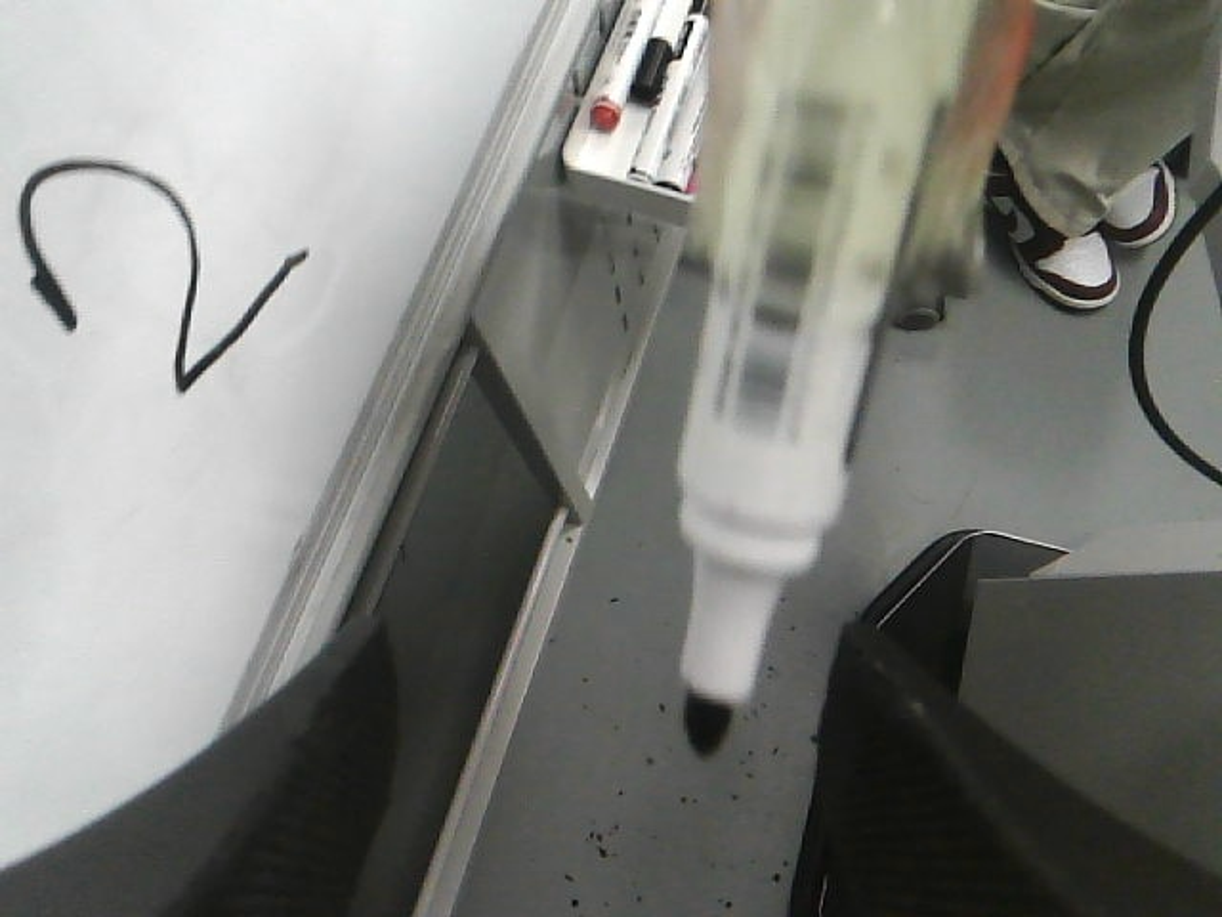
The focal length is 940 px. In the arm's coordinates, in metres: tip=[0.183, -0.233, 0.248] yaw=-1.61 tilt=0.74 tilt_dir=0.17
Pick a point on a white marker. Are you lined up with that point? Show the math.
White marker: pixel (617, 71)
Where the gripper would land if lowered vertically: (742, 774)
Error right in the image ≈ -0.045 m
Error up in the image ≈ 0.337 m
Image right, in the arm's axes = (cos(yaw), sin(yaw)) = (cos(-1.61), sin(-1.61)) = (-0.039, -0.999)
Image up, in the arm's axes = (-sin(yaw), cos(yaw)) = (0.999, -0.039)
Move = error right × image right + error up × image up = -0.045 × (-0.039, -0.999) + 0.337 × (0.999, -0.039) = (0.338, 0.032) m
Goal = tip + move = (0.183, -0.233) + (0.338, 0.032) = (0.521, -0.201) m
Distance to move = √(0.338² + 0.032²) = 0.340 m
Lined up (within 0.02 m)? 0.340 ≥ 0.02, so no
